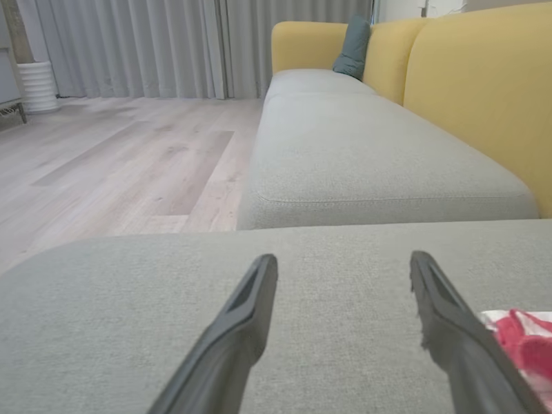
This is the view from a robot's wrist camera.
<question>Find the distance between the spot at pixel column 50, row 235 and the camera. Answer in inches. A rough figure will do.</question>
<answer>47 inches</answer>
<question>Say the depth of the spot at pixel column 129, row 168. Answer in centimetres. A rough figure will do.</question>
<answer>176 centimetres</answer>
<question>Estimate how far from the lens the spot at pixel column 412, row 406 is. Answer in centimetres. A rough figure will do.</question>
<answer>18 centimetres</answer>
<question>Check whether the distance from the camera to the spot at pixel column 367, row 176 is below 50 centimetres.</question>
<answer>No</answer>
